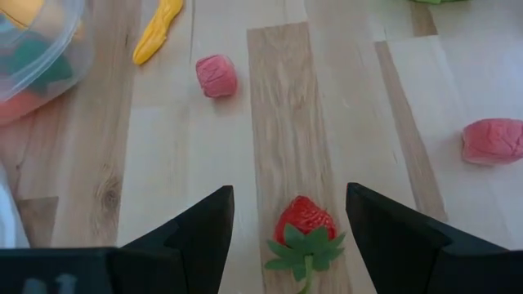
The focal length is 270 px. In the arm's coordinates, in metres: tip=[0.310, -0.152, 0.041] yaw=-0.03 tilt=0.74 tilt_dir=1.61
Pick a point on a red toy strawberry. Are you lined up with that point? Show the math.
Red toy strawberry: at (306, 249)
Where the gripper would land if lowered straight down: (287, 208)
Gap right in the picture ≈ 0.008 m
Gap up in the picture ≈ -0.021 m
Picture right, in the arm's axes = (cos(yaw), sin(yaw)) = (cos(-0.03), sin(-0.03)) = (1.000, -0.030)
Picture up, in the arm's axes = (-sin(yaw), cos(yaw)) = (0.030, 1.000)
Move = gap right · picture right + gap up · picture up = 0.008 · (1.000, -0.030) + (-0.021) · (0.030, 1.000) = (0.007, -0.021) m
Target = tip + move = (0.310, -0.152) + (0.007, -0.021) = (0.317, -0.173) m
Length of the move = √(0.007² + (-0.021)²) = 0.022 m
Lined up (within 0.02 m)? 0.022 ≥ 0.02, so no
